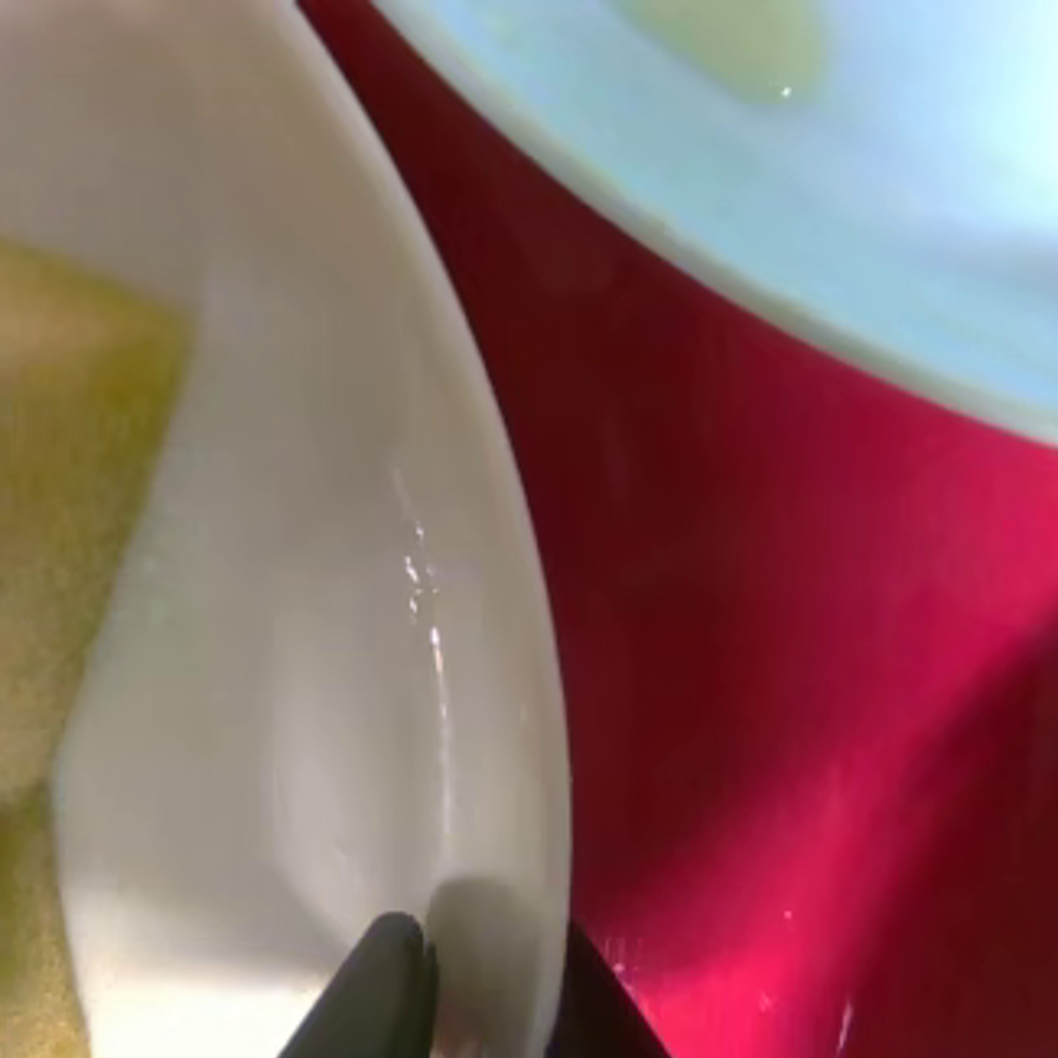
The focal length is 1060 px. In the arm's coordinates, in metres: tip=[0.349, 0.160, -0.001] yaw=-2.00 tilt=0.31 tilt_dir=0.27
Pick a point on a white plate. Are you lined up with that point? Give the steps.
White plate: pixel (310, 776)
Where the gripper would land: (470, 969)
Error right in the picture: about -0.017 m
Error up in the picture: about 0.014 m
Picture right, in the arm's axes = (cos(yaw), sin(yaw)) = (cos(-2.00), sin(-2.00)) = (-0.416, -0.909)
Picture up, in the arm's axes = (-sin(yaw), cos(yaw)) = (0.909, -0.416)
Move = error right * picture right + error up * picture up = -0.017 * (-0.416, -0.909) + 0.014 * (0.909, -0.416) = (0.020, 0.010) m
New position = tip + move = (0.349, 0.160) + (0.020, 0.010) = (0.369, 0.170) m
Distance to move = sqrt(0.020^2 + 0.010^2) = 0.022 m
Lined up (within 0.02 m)? 0.022 >= 0.02, so no
